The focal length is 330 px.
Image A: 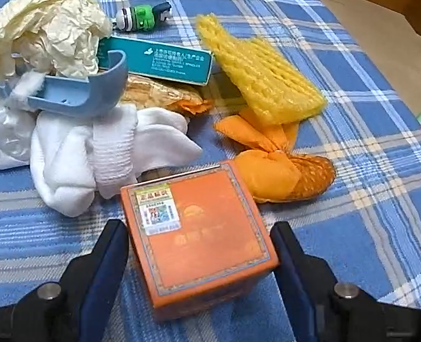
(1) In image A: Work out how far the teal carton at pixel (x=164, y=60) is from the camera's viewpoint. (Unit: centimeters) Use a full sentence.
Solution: In camera coordinates, the teal carton at pixel (x=164, y=60) has a depth of 17 centimeters.
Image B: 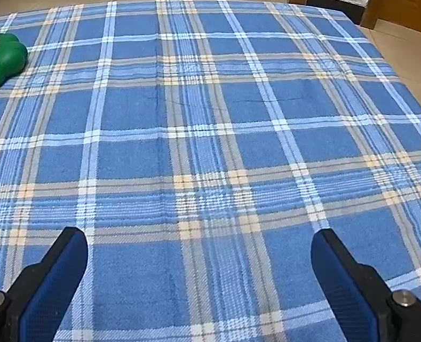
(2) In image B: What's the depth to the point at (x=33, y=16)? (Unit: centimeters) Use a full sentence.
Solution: The distance from the camera to the point at (x=33, y=16) is 37 centimeters.
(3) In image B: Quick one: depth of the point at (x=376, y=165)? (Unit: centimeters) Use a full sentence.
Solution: The z-distance from the camera to the point at (x=376, y=165) is 24 centimeters.
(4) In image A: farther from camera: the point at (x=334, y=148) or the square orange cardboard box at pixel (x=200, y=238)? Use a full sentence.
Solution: Between the square orange cardboard box at pixel (x=200, y=238) and the point at (x=334, y=148), the one that lies farther from the camera is the point at (x=334, y=148).
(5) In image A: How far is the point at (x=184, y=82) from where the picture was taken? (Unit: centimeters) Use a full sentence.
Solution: The distance between the camera and the point at (x=184, y=82) comes out to 19 centimeters.
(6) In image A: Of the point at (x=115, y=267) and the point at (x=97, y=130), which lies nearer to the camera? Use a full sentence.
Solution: Of the point at (x=115, y=267) and the point at (x=97, y=130), nearest the camera position is the point at (x=115, y=267).
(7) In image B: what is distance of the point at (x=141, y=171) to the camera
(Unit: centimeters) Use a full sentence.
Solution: The distance from the camera to the point at (x=141, y=171) is 23 centimeters.
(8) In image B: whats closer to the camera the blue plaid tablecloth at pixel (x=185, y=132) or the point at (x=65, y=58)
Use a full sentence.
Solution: The blue plaid tablecloth at pixel (x=185, y=132) and the point at (x=65, y=58) differ in depth, and the closer of them is the blue plaid tablecloth at pixel (x=185, y=132).
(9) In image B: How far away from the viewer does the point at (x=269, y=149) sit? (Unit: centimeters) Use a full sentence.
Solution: Relative to the camera, the point at (x=269, y=149) sits at a depth of 25 centimeters.
